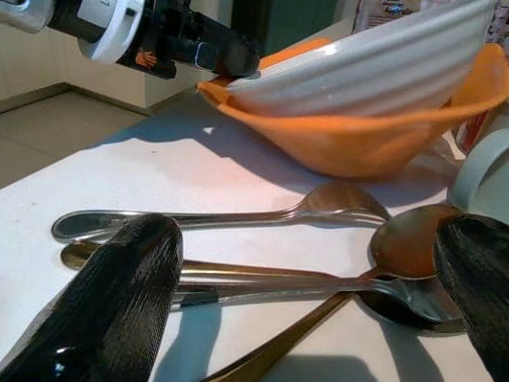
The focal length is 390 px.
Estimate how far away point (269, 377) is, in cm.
13.3
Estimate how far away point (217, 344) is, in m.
0.141
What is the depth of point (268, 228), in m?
0.202
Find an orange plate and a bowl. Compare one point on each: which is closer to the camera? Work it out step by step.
Orange plate: at (348, 146), depth ≈ 20.5 cm
Bowl: at (404, 65), depth ≈ 17.8 cm
Depths: 17.8 < 20.5
Closer: bowl
